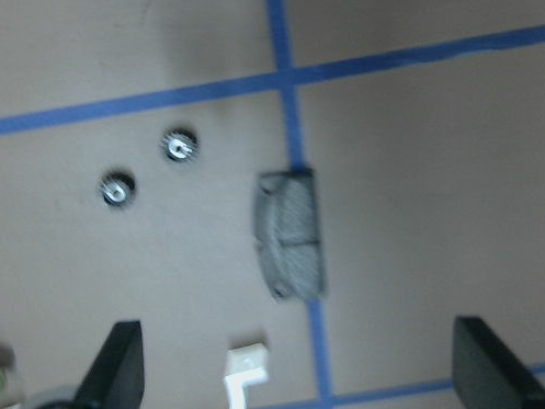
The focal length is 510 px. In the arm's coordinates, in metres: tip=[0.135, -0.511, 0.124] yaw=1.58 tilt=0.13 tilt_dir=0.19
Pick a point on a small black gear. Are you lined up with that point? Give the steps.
Small black gear: at (180, 145)
Where the gripper would land: (270, 183)
Offset right in the image ≈ -0.053 m
Offset up in the image ≈ 0.025 m
Image right, in the arm's axes = (cos(yaw), sin(yaw)) = (cos(1.58), sin(1.58)) = (-0.009, 1.000)
Image up, in the arm's axes = (-sin(yaw), cos(yaw)) = (-1.000, -0.009)
Move = offset right · image right + offset up · image up = -0.053 · (-0.009, 1.000) + 0.025 · (-1.000, -0.009) = (-0.025, -0.053) m
Target = tip + move = (0.135, -0.511) + (-0.025, -0.053) = (0.110, -0.564) m
Length of the move = √((-0.025)² + (-0.053)²) = 0.059 m
Lined up (within 0.02 m)? 0.059 ≥ 0.02, so no
